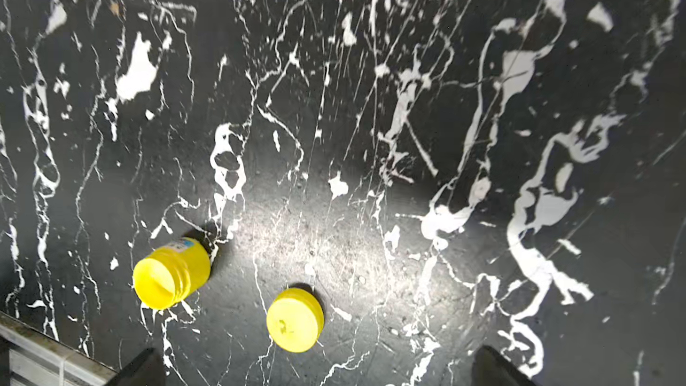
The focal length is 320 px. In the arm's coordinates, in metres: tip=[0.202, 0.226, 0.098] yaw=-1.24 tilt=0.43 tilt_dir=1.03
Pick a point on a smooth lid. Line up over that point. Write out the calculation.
Smooth lid: at (294, 319)
Where the gripper would land: (367, 257)
Gap right in the picture ≈ -0.040 m
Gap up in the picture ≈ -0.036 m
Picture right, in the arm's axes = (cos(yaw), sin(yaw)) = (cos(-1.24), sin(-1.24)) = (0.325, -0.946)
Picture up, in the arm's axes = (-sin(yaw), cos(yaw)) = (0.946, 0.325)
Move = gap right × picture right + gap up × picture up = -0.040 × (0.325, -0.946) + (-0.036) × (0.946, 0.325) = (-0.047, 0.026) m
Target = tip + move = (0.202, 0.226) + (-0.047, 0.026) = (0.155, 0.252) m
Length of the move = √((-0.047)² + 0.026²) = 0.054 m
Lined up before moving (within 0.02 m)? 0.054 ≥ 0.02, so no
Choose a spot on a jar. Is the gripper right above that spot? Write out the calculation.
Jar: at (171, 275)
Where the gripper would land: (367, 257)
Gap right in the picture ≈ -0.105 m
Gap up in the picture ≈ -0.009 m
Picture right, in the arm's axes = (cos(yaw), sin(yaw)) = (cos(-1.24), sin(-1.24)) = (0.325, -0.946)
Picture up, in the arm's axes = (-sin(yaw), cos(yaw)) = (0.946, 0.325)
Move = gap right × picture right + gap up × picture up = -0.105 × (0.325, -0.946) + (-0.009) × (0.946, 0.325) = (-0.043, 0.096) m
Target = tip + move = (0.202, 0.226) + (-0.043, 0.096) = (0.159, 0.322) m
Length of the move = √((-0.043)² + 0.096²) = 0.105 m
Lined up (within 0.02 m)? 0.105 ≥ 0.02, so no
